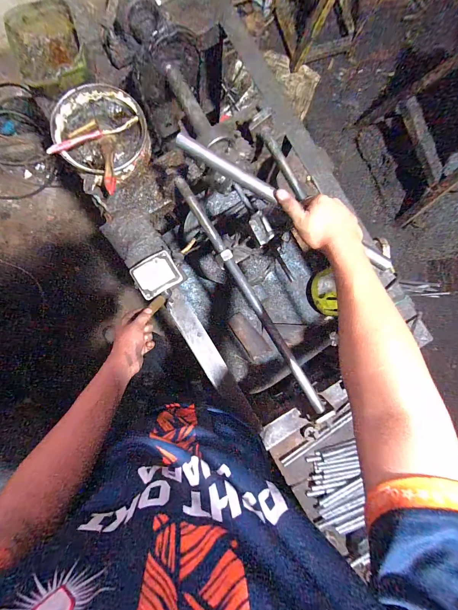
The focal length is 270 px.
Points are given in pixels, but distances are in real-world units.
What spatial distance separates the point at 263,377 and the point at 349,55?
5.207 feet

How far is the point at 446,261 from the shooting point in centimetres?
141.4

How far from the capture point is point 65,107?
537mm

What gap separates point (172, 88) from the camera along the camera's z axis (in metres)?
0.561

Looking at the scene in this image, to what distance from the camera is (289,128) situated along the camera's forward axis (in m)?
0.646

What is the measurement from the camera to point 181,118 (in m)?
0.601

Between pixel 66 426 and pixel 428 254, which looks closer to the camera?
pixel 66 426

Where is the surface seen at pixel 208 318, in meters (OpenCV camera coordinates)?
(-0.075, 0.050, 0.982)

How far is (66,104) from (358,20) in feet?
4.774

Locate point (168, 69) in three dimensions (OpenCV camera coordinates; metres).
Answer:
(-0.122, -0.474, 0.543)

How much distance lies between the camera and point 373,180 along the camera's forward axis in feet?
4.472

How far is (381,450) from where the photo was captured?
0.785 feet

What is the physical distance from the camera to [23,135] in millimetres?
1202

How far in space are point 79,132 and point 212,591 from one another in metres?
0.704

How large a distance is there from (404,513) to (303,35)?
1693 millimetres

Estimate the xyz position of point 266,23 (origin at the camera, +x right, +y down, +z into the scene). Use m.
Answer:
(0.183, -1.372, 1.320)

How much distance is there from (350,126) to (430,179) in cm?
50.7

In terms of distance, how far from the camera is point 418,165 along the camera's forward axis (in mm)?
1151

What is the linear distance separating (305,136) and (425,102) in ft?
2.596

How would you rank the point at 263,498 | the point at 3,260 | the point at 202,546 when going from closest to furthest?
1. the point at 202,546
2. the point at 263,498
3. the point at 3,260

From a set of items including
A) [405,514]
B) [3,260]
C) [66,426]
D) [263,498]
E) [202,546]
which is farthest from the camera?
[3,260]

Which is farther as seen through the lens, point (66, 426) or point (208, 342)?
point (208, 342)

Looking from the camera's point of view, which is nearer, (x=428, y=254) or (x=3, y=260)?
(x=3, y=260)
